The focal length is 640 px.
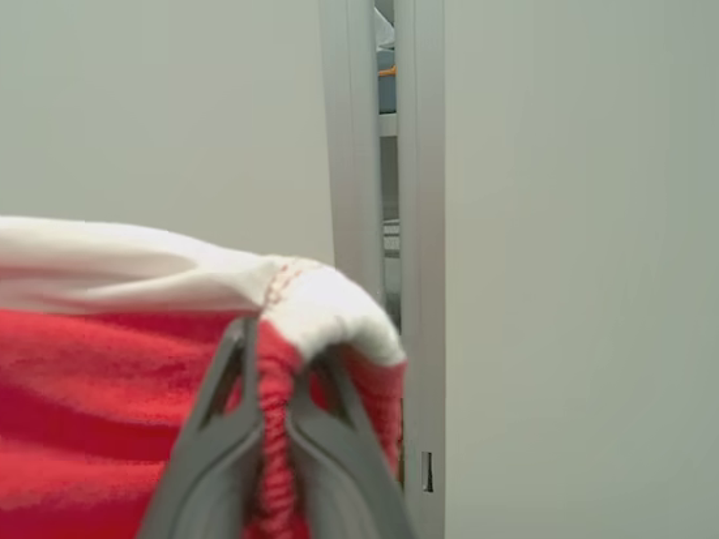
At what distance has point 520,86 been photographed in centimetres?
44.6

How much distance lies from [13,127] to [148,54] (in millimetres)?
131

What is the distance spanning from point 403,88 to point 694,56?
0.582 feet

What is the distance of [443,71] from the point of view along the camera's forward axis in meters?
0.447

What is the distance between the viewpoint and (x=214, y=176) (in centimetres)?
48.8

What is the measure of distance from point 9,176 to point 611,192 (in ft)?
1.496

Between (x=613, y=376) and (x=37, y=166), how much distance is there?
18.37 inches

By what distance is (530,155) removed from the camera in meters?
0.455

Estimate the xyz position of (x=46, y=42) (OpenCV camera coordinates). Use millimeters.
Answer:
(-244, -179, 474)

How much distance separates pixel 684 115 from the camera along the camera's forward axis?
443mm

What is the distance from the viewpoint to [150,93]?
486 mm

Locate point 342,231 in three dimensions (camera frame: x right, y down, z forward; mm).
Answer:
(-14, -28, 482)

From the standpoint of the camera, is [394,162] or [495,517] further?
[495,517]

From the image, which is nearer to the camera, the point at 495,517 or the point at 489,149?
the point at 489,149

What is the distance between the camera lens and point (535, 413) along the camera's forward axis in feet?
1.617

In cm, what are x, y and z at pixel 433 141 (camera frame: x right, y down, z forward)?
(4.9, -8.7, 45.8)

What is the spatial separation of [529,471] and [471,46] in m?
0.308

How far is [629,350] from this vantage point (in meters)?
0.477

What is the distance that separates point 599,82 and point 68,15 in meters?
0.383

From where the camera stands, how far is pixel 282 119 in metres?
0.476
